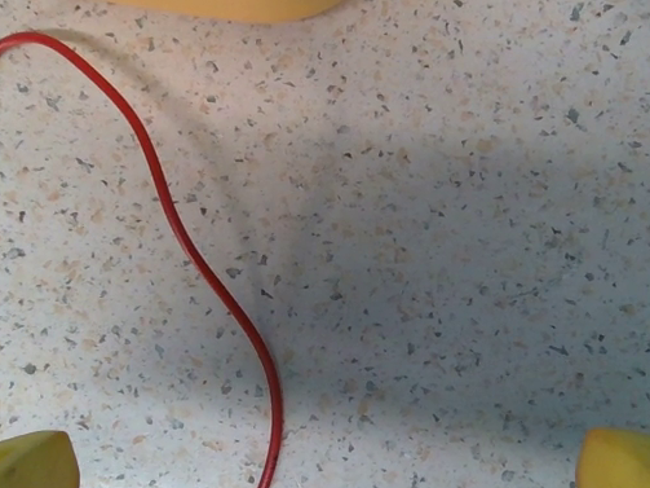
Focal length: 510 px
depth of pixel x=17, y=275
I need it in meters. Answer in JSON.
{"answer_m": 0.157}
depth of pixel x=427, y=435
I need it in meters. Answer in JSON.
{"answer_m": 0.142}
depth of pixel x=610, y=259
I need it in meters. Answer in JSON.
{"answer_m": 0.145}
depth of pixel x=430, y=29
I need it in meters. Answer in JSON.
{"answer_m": 0.157}
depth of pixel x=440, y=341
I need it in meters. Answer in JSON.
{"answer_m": 0.145}
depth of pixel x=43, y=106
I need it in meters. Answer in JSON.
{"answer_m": 0.164}
